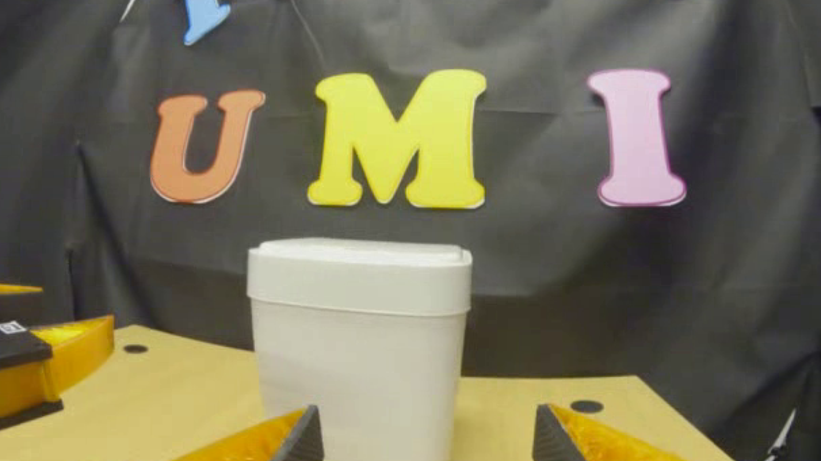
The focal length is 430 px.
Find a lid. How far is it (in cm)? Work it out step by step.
Position in the image: (320, 273)
Edge pixels: (248, 269), (469, 283)
Span in the image = √((469 - 248)² + (283 - 269)²) = 221 px
Physical span ≈ 19.0 cm
Distance = focal length · physical span / span in the image = 430 · 19.0 / 221 = 37.0 cm
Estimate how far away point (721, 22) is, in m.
0.680
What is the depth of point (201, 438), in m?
0.435
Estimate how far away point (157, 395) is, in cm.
53.0
